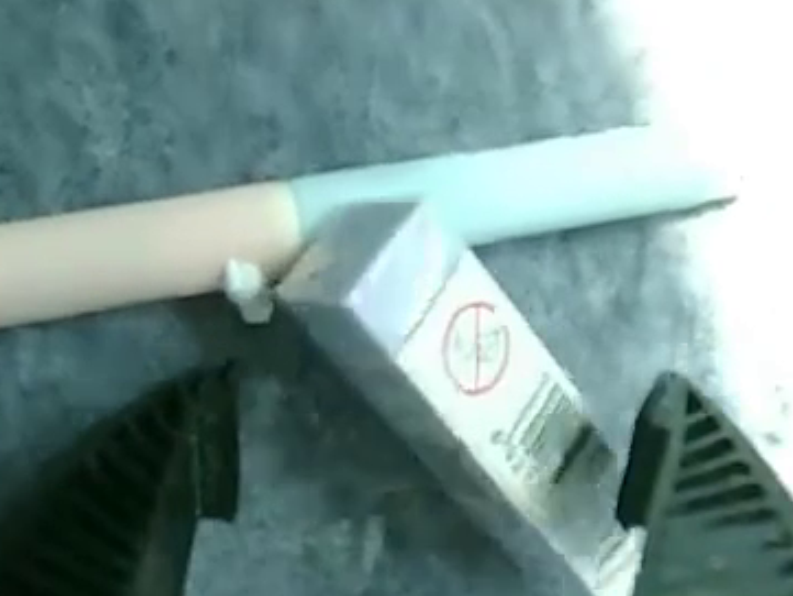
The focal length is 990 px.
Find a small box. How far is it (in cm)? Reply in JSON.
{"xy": [387, 291], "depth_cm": 11.1}
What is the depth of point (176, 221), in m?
0.123
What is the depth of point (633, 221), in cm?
14.5
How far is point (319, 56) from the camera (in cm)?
13.6
